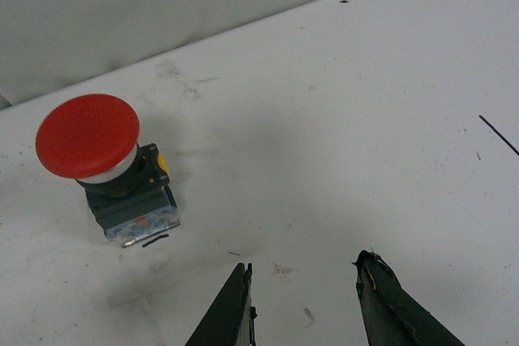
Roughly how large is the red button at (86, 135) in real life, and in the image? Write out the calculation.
Physical size ~ 3.7 cm
Edge pixels: (36, 152), (138, 119)
Size in the image = sqrt((138 - 36)**2 + (152 - 119)**2) = 107 px
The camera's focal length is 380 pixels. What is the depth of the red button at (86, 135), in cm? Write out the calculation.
Distance = focal length * physical size / size in the image = 380 * 3.7 / 107 = 13.1 cm
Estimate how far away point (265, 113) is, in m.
0.235
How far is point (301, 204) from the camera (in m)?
0.205
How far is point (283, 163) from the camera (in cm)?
21.7
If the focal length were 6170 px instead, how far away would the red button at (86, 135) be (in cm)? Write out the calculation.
Distance = focal length * physical size / size in the image = 6170 * 3.7 / 107 = 213.4 cm
